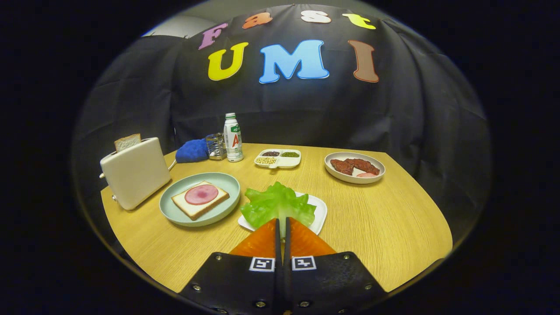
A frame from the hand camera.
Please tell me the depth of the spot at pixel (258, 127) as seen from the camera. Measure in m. about 0.754m
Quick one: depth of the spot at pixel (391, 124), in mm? about 547mm
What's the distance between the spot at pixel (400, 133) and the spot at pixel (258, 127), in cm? about 77.1cm
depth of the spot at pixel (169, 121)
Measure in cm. about 84.3cm
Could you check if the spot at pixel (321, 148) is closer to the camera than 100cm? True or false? true
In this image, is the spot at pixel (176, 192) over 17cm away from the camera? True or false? true
